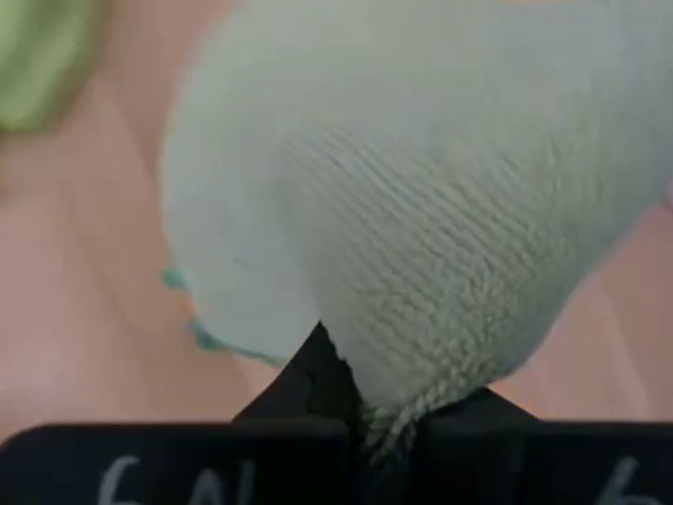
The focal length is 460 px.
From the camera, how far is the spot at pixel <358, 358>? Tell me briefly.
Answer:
It's 7.9 cm away.
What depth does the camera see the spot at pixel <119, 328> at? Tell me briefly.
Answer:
It's roughly 25.4 cm from the lens.
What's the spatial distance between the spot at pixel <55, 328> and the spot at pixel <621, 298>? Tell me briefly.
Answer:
~30.7 cm
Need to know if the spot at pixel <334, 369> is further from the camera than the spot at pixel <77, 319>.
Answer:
No.
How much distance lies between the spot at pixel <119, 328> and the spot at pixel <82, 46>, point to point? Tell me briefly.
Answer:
Close to 15.4 cm.
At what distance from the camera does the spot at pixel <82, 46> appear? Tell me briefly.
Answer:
Estimated at 23.4 cm.
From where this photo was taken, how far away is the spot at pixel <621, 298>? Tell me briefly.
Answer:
The depth is 23.0 cm.
